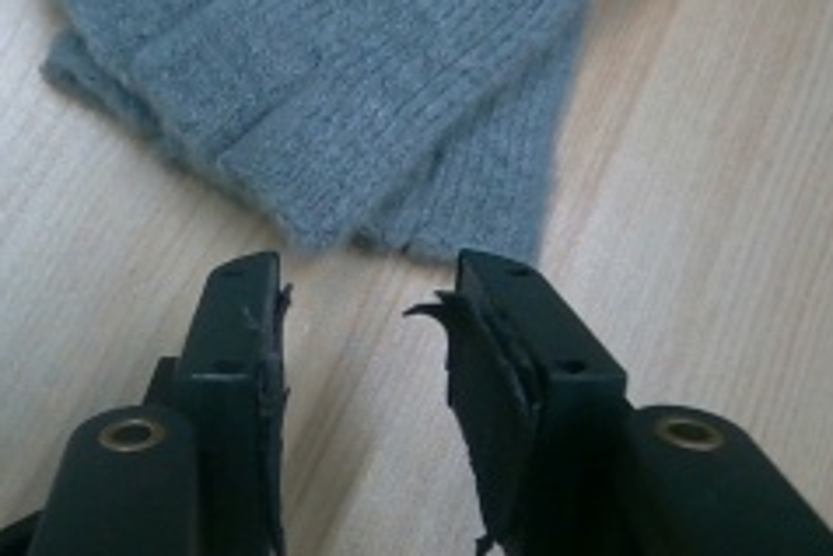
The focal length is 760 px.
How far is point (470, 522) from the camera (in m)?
0.132
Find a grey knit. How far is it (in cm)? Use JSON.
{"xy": [330, 54], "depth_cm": 14.1}
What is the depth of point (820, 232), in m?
0.154
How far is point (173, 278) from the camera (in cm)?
13.3
